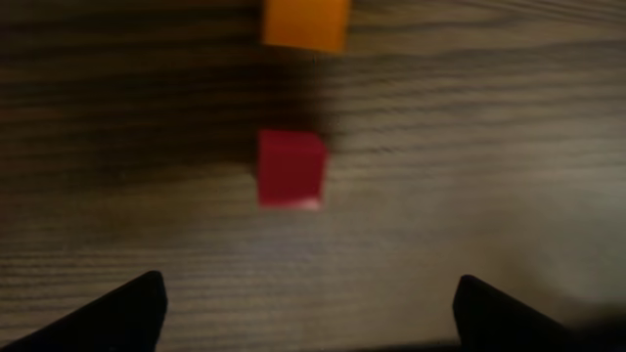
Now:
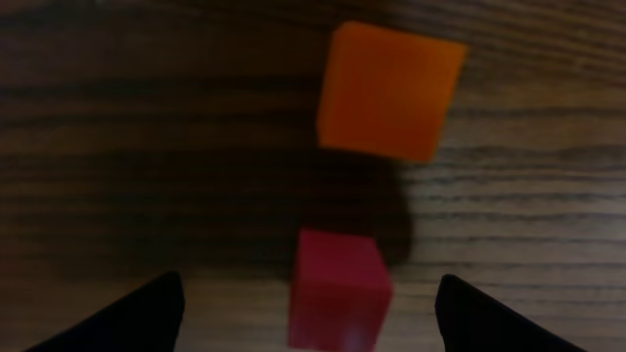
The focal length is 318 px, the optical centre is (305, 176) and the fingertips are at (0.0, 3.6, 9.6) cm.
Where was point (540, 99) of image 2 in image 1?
[418, 16]
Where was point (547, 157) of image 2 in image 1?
[429, 61]
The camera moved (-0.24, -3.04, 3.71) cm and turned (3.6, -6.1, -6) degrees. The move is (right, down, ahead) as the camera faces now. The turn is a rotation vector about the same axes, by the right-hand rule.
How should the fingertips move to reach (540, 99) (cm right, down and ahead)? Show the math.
Match in image 1: (418, 16)
Lens distortion: small
Without the rotation = (418, 16) rotated by (-3.6, 6.1, 6) degrees = (470, 48)
Shift in x = 470 - 540 = -70 px
Pixels from centre = 470 - 305 = 165 px
Depth = (focal length * move right - pixels from centre * move ahead) / shift = (318 * (-0.24) - 165 * 3.71) / (-70) = (-76.32 - 612.15) / (-70) = -688.47 / (-70) = 9.8 cm
Right of the camera = (x - centre x) * depth / focal length = (540 - 305) * 9.8 / 318 = 7.2 cm
Down from the camera = (y - centre y) * depth / focal length = (99 - 176) * 9.8 / 318 = -2.4 cm
Offset = (right, down, depth) - fingertips = (7.2, -2.4, 9.8) - (0.0, 3.6, 9.6) = (7.2, -6.0, 0.2) cm
Is that point where the fingertips would close? no
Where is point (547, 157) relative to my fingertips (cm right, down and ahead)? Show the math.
Match in image 1: (429, 61)
Lens distortion: small
Without the rotation = (429, 61) rotated by (-3.6, 6.1, 6) degrees = (478, 94)
Shift in x = 478 - 547 = -69 px
Pixels from centre = 478 - 305 = 173 px
Depth = (focal length * move right - pixels from centre * move ahead) / shift = (318 * (-0.24) - 173 * 3.71) / (-69) = (-76.32 - 641.83) / (-69) = -718.15 / (-69) = 10.4 cm
Right of the camera = (x - centre x) * depth / focal length = (547 - 305) * 10.4 / 318 = 7.9 cm
Down from the camera = (y - centre y) * depth / focal length = (157 - 176) * 10.4 / 318 = -0.6 cm
Offset = (right, down, depth) - fingertips = (7.9, -0.6, 10.4) - (0.0, 3.6, 9.6) = (7.9, -4.2, 0.8) cm
Is that point where the fingertips would close? no
